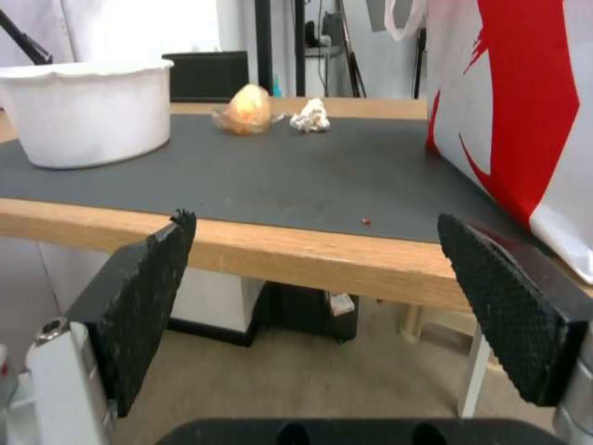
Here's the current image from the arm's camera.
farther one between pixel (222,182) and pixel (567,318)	pixel (222,182)
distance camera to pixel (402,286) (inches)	8.6
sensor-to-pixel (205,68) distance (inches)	30.6
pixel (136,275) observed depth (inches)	3.4
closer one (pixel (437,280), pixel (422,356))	pixel (437,280)
